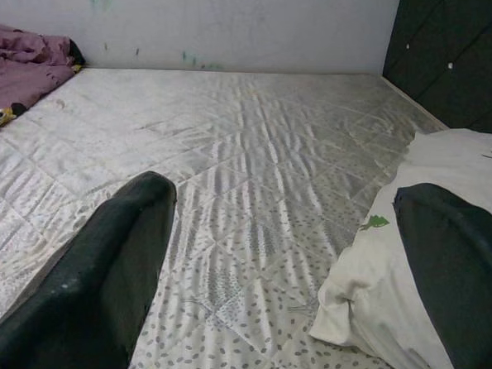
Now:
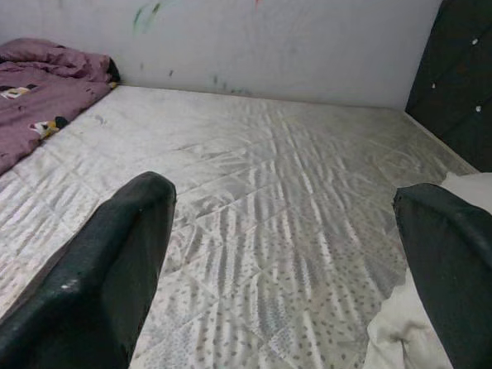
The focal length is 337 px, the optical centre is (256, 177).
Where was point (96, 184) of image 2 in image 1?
[51, 169]
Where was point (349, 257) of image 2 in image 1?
[309, 224]
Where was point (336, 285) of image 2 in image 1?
[292, 252]
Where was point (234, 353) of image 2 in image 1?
[179, 325]
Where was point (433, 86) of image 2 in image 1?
[407, 46]
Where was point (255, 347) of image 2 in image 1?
[201, 317]
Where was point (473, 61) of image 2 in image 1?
[444, 16]
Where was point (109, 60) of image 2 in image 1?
[69, 42]
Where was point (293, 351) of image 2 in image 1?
[241, 319]
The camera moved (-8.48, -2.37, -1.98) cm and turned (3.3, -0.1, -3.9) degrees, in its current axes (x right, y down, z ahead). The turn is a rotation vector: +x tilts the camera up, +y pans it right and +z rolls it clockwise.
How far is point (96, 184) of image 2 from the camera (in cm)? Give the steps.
In image 1: (51, 169)
Lens distortion: small
Without the rotation = (51, 169) rotated by (-3.3, 0.1, 3.9) degrees = (52, 175)
Parallax in x = 52 - 96 = -44 px
Pixels from centre = 52 - 256 = -204 px
Depth = (focal length · move right - pixels from centre · move ahead) / parallax = (337 · (-8.48) - (-204) · (-1.98)) / (-44) = (-2857.76 - 403.92) / (-44) = -3261.68 / (-44) = 74.1 cm
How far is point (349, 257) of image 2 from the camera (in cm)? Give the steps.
In image 1: (309, 224)
Lens distortion: small
Without the rotation = (309, 224) rotated by (-3.3, 0.1, 3.9) degrees = (306, 248)
Parallax in x = 306 - 349 = -43 px
Pixels from centre = 306 - 256 = 50 px
Depth = (focal length · move right - pixels from centre · move ahead) / parallax = (337 · (-8.48) - 50 · (-1.98)) / (-43) = (-2857.76 - (-99)) / (-43) = -2758.76 / (-43) = 64.2 cm
